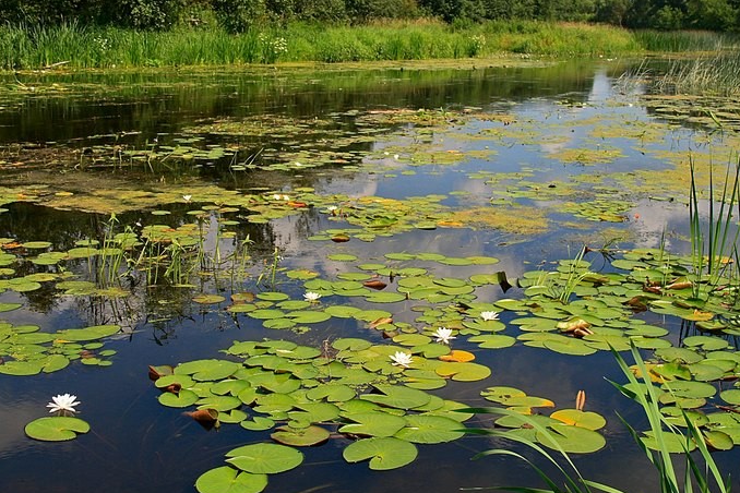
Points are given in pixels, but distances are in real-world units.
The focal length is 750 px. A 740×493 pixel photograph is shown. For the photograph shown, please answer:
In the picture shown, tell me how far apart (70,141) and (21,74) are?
788cm

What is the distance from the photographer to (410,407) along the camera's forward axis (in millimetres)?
2374

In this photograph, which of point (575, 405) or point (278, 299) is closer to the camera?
point (575, 405)

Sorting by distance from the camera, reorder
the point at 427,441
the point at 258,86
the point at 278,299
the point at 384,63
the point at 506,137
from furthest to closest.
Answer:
1. the point at 384,63
2. the point at 258,86
3. the point at 506,137
4. the point at 278,299
5. the point at 427,441

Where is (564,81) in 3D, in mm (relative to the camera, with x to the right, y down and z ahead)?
(4636, -3939, 17622)

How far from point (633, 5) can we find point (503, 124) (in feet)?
229

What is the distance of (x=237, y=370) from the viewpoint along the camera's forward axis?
8.65ft

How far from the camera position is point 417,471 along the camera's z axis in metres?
2.15

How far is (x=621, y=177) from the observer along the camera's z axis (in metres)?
6.04

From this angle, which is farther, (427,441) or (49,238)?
(49,238)

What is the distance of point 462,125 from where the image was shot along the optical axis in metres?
9.09

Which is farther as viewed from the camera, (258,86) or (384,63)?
(384,63)

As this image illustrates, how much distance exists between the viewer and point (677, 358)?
2.74m

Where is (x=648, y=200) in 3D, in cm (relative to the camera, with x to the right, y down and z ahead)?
(198, -33, 532)

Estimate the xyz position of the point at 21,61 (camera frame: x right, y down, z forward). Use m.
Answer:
(-7.04, -3.75, 15.04)

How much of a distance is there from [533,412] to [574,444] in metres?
0.23

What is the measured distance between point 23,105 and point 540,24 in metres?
28.9

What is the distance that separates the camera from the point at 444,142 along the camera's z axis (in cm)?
784

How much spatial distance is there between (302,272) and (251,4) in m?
18.9

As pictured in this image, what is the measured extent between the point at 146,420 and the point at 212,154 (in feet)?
15.0

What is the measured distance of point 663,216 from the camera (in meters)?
4.93

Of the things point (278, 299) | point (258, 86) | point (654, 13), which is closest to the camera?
point (278, 299)

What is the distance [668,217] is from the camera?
4.92 meters
